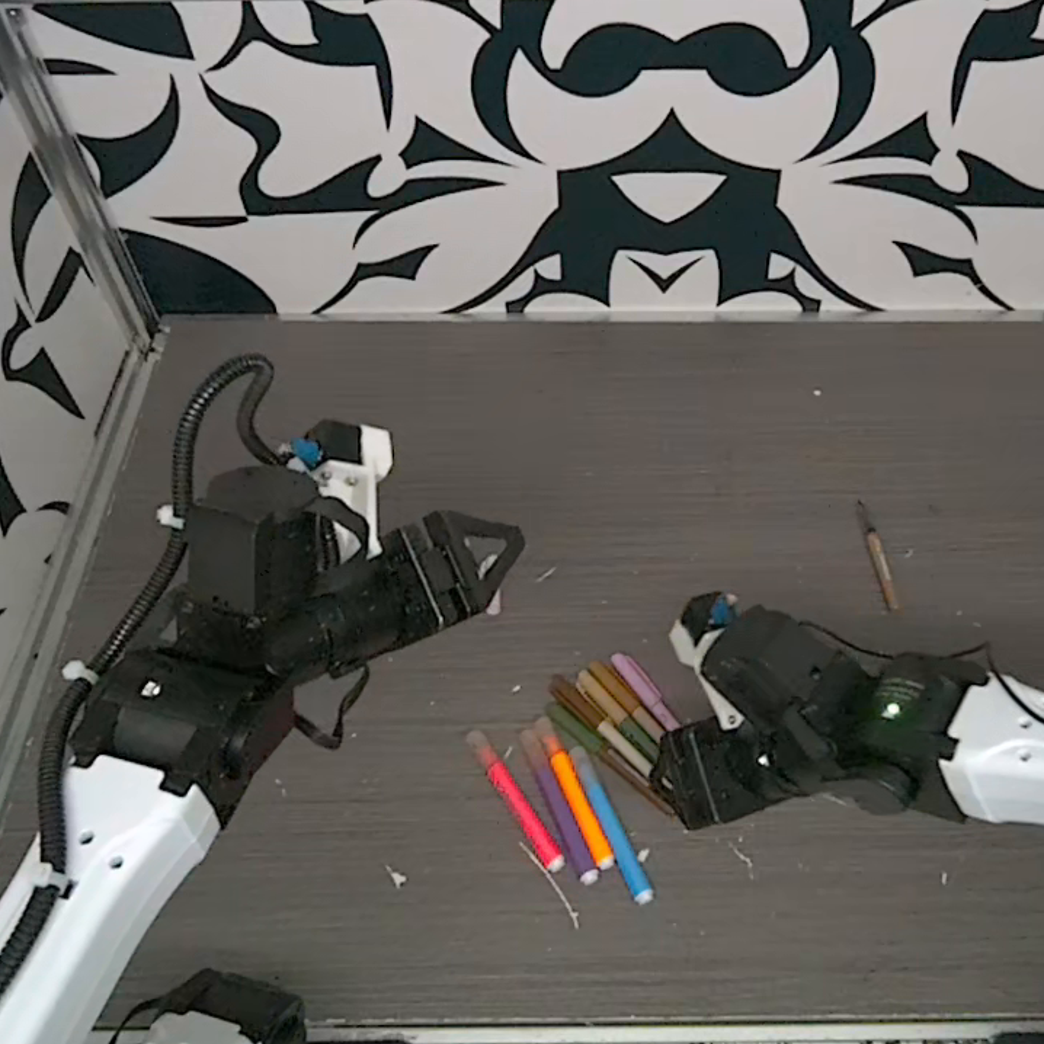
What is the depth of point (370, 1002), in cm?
80.2
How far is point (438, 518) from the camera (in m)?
0.66
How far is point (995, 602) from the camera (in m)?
1.01
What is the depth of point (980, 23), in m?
1.01
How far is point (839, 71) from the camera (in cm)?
105.5
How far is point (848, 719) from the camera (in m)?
0.64
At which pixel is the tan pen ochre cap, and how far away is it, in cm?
(878, 553), 103.0 cm
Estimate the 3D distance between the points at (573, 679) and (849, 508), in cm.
32.2
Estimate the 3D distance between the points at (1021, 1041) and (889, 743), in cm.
34.4
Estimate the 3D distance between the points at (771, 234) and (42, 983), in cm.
95.2
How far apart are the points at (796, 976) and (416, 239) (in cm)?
80.5
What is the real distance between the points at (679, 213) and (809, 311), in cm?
21.0
